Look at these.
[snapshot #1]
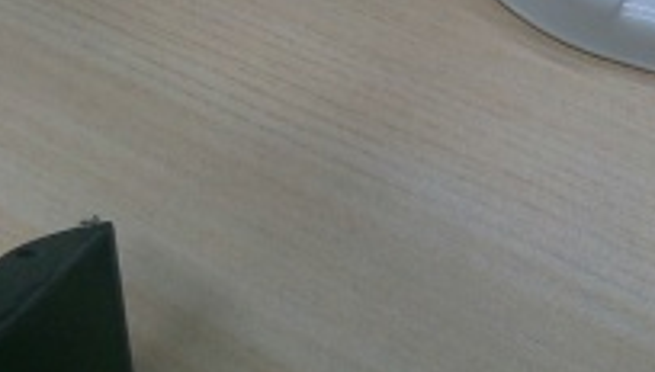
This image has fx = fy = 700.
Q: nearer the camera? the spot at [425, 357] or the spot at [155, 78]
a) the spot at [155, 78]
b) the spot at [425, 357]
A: b
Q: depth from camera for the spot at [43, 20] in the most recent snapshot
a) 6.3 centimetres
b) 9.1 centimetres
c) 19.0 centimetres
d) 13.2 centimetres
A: d
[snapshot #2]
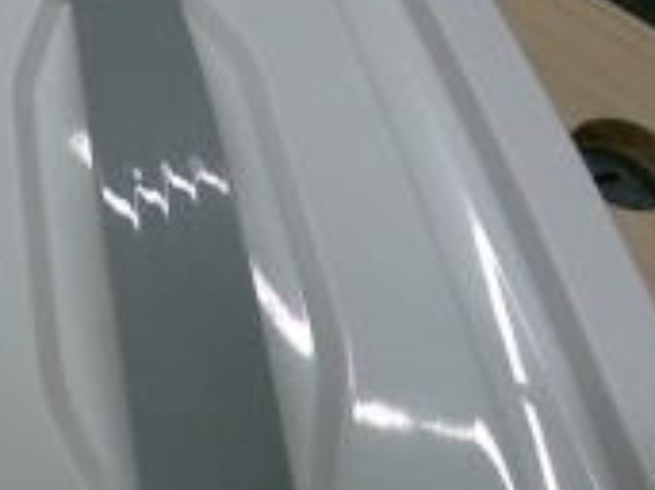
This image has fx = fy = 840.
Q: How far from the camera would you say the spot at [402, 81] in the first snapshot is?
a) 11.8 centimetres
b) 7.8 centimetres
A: a
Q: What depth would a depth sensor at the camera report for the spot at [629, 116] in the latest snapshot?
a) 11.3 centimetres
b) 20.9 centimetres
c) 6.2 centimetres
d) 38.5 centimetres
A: d
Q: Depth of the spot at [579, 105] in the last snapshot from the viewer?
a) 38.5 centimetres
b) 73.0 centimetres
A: a
